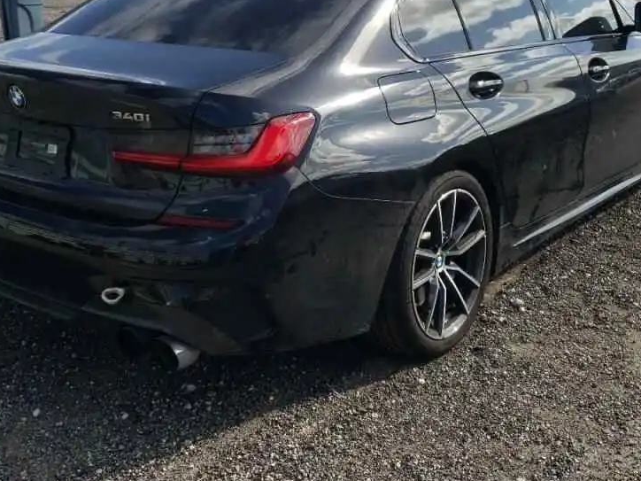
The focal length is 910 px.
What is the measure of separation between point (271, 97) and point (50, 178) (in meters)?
0.80

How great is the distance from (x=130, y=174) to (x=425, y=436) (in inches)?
52.0

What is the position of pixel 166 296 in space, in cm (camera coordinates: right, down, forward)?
(-48, 17, 289)

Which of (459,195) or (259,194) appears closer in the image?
(259,194)

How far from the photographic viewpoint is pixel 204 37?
131 inches

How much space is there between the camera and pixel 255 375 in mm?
3555

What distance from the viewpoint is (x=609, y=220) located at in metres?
5.34

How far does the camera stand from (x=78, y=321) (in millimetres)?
3094

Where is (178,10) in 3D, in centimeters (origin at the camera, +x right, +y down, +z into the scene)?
(-57, -92, 358)

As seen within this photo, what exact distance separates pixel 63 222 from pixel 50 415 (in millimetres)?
718

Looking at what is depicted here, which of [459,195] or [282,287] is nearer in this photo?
[282,287]

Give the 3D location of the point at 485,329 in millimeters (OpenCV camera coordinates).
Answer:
(709, 381, 3954)

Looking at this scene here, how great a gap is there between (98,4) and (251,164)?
1.49 metres

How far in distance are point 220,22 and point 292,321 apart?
1.19 metres

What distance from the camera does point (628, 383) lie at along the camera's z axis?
11.5 feet

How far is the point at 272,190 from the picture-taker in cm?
285

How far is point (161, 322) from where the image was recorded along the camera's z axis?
115 inches

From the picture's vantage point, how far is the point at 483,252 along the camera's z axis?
3800 mm

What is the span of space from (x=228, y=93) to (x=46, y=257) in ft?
2.74

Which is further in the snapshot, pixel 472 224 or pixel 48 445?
pixel 472 224

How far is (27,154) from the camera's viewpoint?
3136 mm
